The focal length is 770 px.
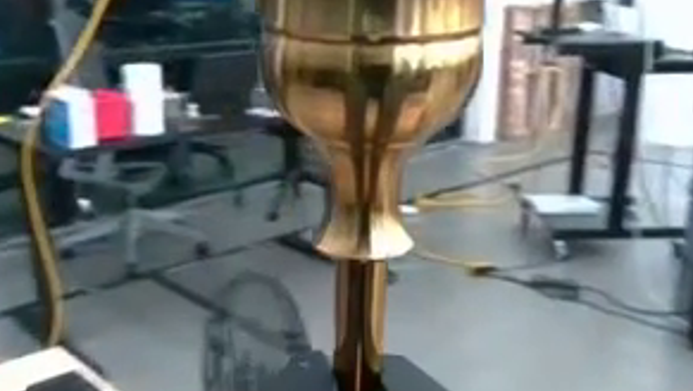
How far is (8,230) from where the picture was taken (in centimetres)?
390.8

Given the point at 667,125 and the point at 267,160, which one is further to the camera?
the point at 267,160

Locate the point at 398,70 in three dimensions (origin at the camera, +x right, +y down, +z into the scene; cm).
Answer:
(0.5, -1.3, 8.6)

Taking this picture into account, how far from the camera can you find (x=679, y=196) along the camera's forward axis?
3.77 meters

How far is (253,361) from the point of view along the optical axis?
1800 mm

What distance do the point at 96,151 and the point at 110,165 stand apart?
125.7 centimetres

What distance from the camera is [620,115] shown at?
11.933 feet

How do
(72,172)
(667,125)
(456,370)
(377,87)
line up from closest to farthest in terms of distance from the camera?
(377,87) < (456,370) < (72,172) < (667,125)

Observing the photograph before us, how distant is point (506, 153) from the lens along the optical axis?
5383 mm

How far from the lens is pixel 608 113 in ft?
13.47

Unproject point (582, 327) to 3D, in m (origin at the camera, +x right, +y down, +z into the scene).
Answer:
(0.886, 0.505, 2.965)

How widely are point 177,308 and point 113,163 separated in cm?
92.5

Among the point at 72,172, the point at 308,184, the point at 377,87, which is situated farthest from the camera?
the point at 308,184

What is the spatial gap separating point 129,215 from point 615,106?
2504mm

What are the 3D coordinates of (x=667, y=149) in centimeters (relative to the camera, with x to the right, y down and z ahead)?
(154.6, -21.6, 387.9)

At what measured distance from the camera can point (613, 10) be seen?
3881 millimetres

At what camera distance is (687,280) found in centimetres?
315.6

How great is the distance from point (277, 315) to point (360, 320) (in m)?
1.91

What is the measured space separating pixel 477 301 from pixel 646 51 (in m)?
1.36

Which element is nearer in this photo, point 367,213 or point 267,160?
point 367,213

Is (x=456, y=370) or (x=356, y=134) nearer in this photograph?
(x=356, y=134)

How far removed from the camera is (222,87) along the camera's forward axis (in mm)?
2943

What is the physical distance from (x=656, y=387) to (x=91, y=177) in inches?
98.55
